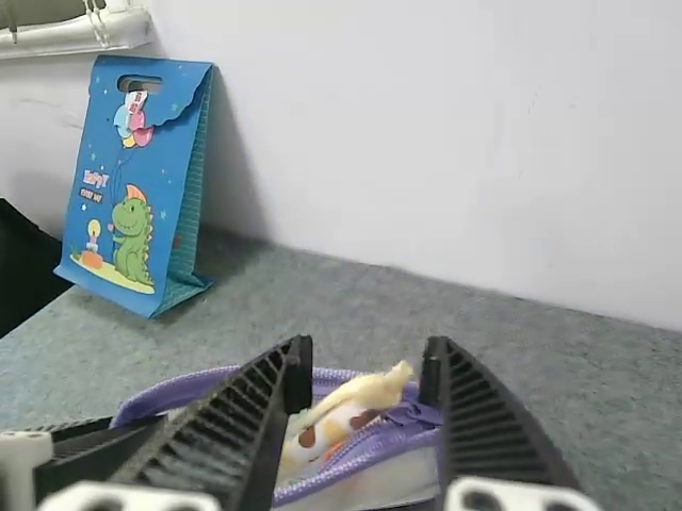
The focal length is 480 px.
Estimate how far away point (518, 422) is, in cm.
9.1
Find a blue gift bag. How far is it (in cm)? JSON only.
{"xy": [140, 181], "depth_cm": 51.9}
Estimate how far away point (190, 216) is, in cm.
50.5
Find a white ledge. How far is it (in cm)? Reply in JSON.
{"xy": [65, 27], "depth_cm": 52.1}
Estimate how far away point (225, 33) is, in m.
0.458
